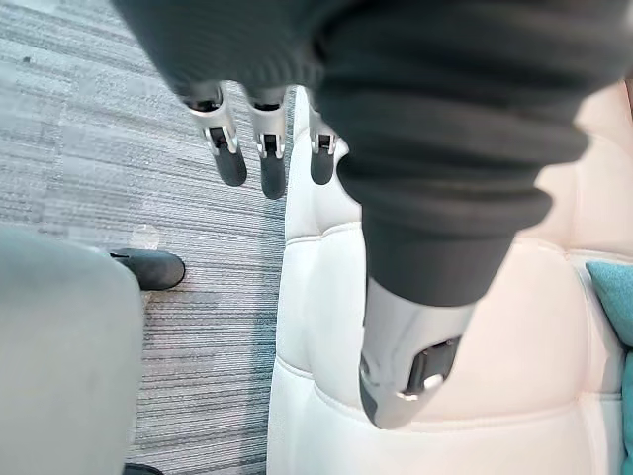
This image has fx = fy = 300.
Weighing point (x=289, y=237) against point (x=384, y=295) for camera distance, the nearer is point (x=384, y=295).
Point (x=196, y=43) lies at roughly 6.5 cm from the camera.
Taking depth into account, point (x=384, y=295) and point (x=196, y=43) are 6.8 cm apart.
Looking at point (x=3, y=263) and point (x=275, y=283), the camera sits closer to point (x=3, y=263).
